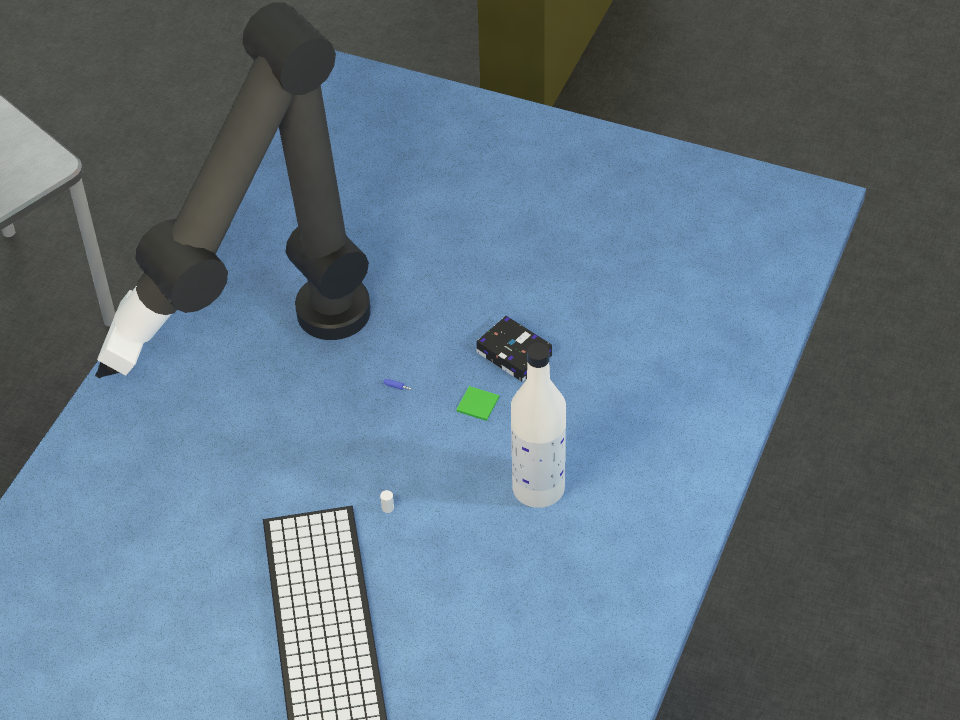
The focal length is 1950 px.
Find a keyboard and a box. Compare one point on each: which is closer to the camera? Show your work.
Keyboard: at (323, 617), depth ≈ 267.3 cm
Box: at (509, 346), depth ≈ 296.5 cm
Comparison: 267.3 < 296.5
Closer to the camera: keyboard
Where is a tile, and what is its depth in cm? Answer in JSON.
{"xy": [477, 403], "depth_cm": 292.4}
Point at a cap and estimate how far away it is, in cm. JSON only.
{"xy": [387, 501], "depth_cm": 278.2}
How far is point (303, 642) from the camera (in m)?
2.644
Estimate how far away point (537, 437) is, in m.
2.678
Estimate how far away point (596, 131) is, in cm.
331.0
